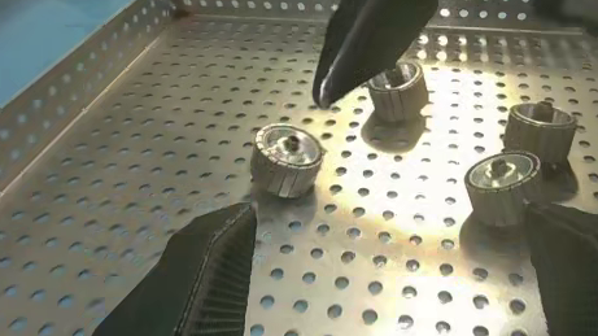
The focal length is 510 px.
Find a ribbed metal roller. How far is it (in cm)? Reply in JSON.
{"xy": [538, 127], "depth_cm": 25.5}
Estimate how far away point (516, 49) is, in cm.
36.4
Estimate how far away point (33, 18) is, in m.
0.459
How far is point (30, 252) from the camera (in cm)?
24.5
